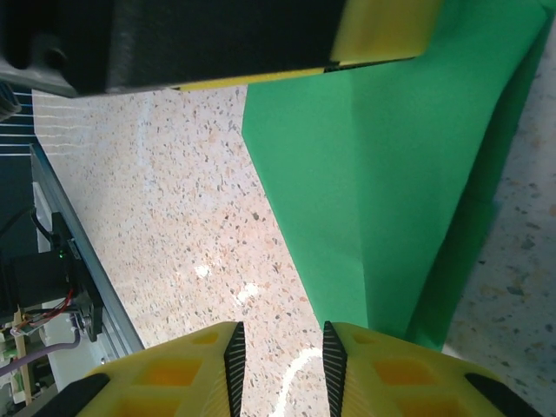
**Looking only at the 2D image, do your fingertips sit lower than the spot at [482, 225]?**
yes

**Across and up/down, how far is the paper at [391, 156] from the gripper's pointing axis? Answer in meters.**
right: 0.031 meters and up: 0.043 meters

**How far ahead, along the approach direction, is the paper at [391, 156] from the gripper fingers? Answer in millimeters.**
26 millimeters

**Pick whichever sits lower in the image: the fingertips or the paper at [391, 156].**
the fingertips

